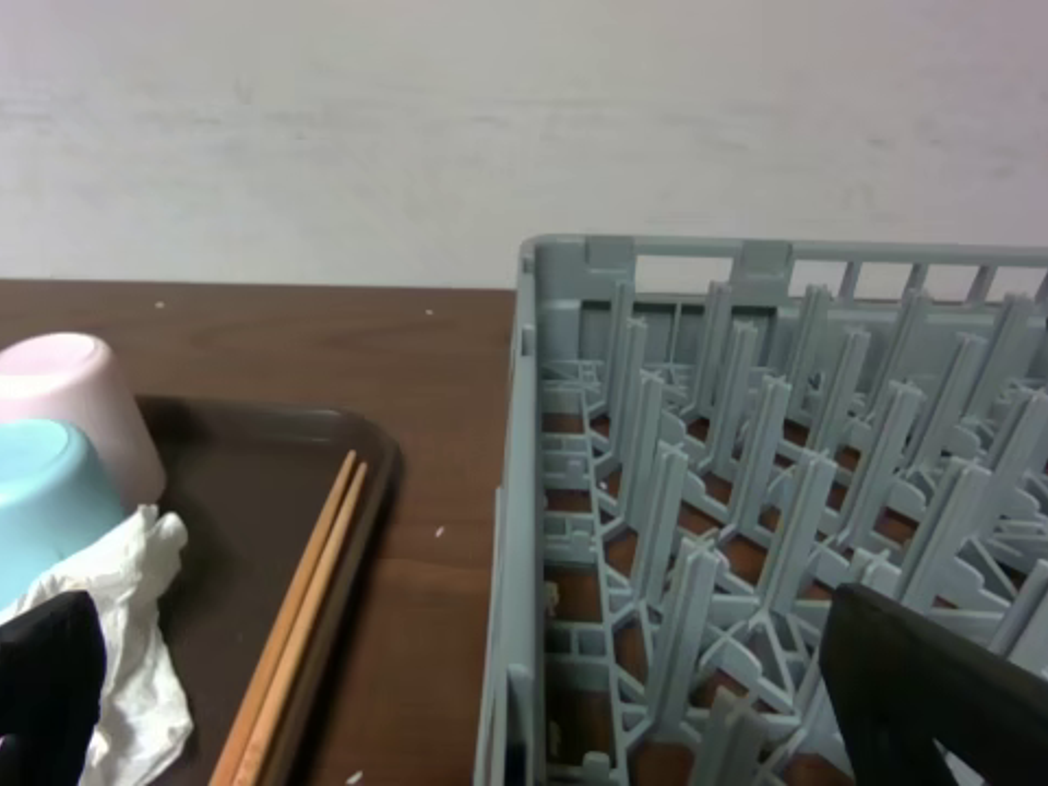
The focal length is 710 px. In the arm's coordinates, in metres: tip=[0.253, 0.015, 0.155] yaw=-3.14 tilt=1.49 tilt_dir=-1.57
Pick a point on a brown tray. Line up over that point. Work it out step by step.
Brown tray: pixel (254, 457)
Where the gripper would land: below the image
Offset right in the image ≈ -0.124 m
Offset up in the image ≈ 0.265 m
Image right, in the arm's axes = (cos(yaw), sin(yaw)) = (cos(-3.14), sin(-3.14)) = (-1.000, -0.002)
Image up, in the arm's axes = (-sin(yaw), cos(yaw)) = (0.002, -1.000)
Move = offset right × image right + offset up × image up = -0.124 × (-1.000, -0.002) + 0.265 × (0.002, -1.000) = (0.125, -0.265) m
New position = tip + move = (0.253, 0.015) + (0.125, -0.265) = (0.378, -0.250) m
Distance to move = √(0.125² + (-0.265)²) = 0.293 m
Lined up to begin with (within 0.02 m)? 0.293 ≥ 0.02, so no
